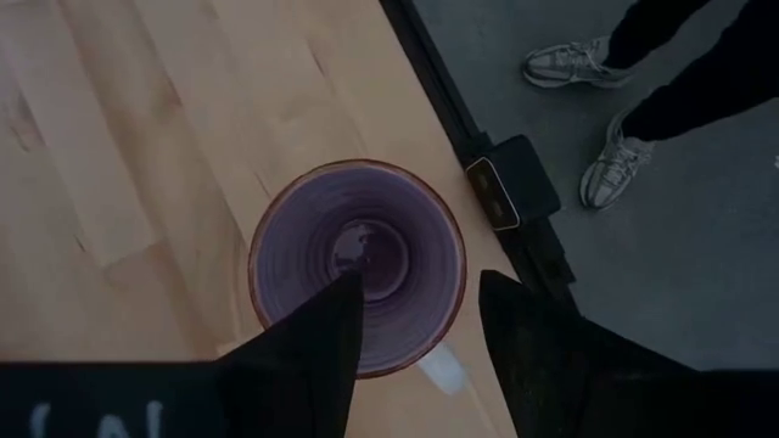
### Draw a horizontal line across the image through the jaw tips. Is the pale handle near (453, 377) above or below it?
Below

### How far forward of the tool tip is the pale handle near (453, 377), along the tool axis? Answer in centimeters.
4.1 centimeters

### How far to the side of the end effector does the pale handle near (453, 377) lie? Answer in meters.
Right by 0.016 meters

